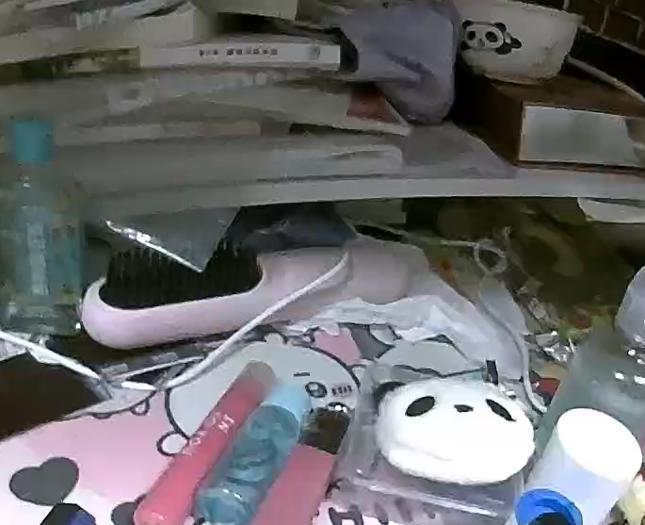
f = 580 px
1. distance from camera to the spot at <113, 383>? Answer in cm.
Approx. 25.5 cm
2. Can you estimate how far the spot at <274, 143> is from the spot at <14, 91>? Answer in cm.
Approx. 17.1 cm
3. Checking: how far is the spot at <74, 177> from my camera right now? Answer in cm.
Approx. 27.2 cm
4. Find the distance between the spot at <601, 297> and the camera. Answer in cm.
Approx. 40.0 cm
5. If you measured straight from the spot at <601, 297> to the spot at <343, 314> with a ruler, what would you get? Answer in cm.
Approx. 21.0 cm
